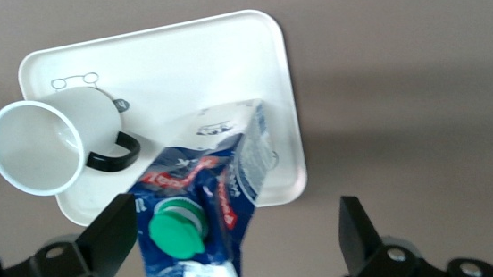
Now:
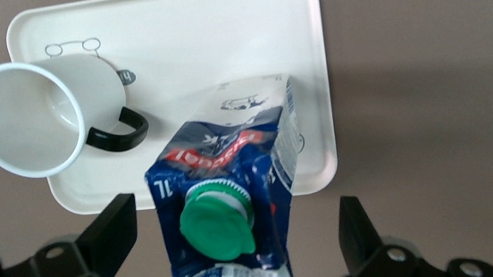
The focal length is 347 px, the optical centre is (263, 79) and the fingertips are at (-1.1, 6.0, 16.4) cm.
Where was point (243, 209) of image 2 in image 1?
[197, 220]
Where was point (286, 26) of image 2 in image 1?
[256, 58]
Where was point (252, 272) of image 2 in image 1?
[205, 267]
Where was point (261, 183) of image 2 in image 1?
[210, 200]
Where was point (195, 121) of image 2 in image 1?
[172, 146]
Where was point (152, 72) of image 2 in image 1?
[143, 101]
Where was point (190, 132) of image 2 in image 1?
[167, 157]
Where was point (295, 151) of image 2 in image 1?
[265, 167]
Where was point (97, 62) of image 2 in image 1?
[96, 94]
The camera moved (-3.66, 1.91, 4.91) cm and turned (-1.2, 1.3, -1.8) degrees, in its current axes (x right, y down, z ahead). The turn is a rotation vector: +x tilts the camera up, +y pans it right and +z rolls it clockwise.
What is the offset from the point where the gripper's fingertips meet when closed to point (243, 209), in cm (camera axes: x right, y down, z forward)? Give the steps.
In image 1: (197, 220)
Lens distortion: small
Without the rotation = (197, 220) rotated by (1.2, -1.3, 1.8) degrees = (185, 210)
Disparity in x = 185 − 243 = -58 px
Pixels from centre = 185 − 263 = -78 px
Depth = (focal length × move right − pixels from centre × move ahead) ÷ disparity = (347 × (-3.66) − (-78) × 4.91) ÷ (-58) = (-1270.02 − (-382.98)) ÷ (-58) = -887.04 ÷ (-58) = 15.3 cm
Right of the camera = (x − centre x) × depth ÷ focal length = (243 − 263) × 15.3 ÷ 347 = -0.9 cm
Down from the camera = (y − centre y) × depth ÷ focal length = (209 − 79) × 15.3 ÷ 347 = 5.7 cm
From the fingertips = (right, down, depth) − fingertips = (-0.9, 5.7, 15.3) − (-1.1, 6.0, 16.4) = (0.2, -0.3, -1.1) cm
Between the fingers? yes
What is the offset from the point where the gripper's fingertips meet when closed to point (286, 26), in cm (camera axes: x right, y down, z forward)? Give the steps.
In image 1: (256, 58)
Lens distortion: small
Without the rotation = (256, 58) rotated by (1.2, -1.3, 1.8) degrees = (249, 50)
Disparity in x = 249 − 286 = -37 px
Pixels from centre = 249 − 263 = -14 px
Depth = (focal length × move right − pixels from centre × move ahead) ÷ disparity = (347 × (-3.66) − (-14) × 4.91) ÷ (-37) = (-1270.02 − (-68.74)) ÷ (-37) = -1201.28 ÷ (-37) = 32.5 cm
Right of the camera = (x − centre x) × depth ÷ focal length = (286 − 263) × 32.5 ÷ 347 = 2.2 cm
Down from the camera = (y − centre y) × depth ÷ focal length = (26 − 79) × 32.5 ÷ 347 = -5.0 cm
From the fingertips = (right, down, depth) − fingertips = (2.2, -5.0, 32.5) − (-1.1, 6.0, 16.4) = (3.3, -11.0, 16.1) cm
Between the fingers? no
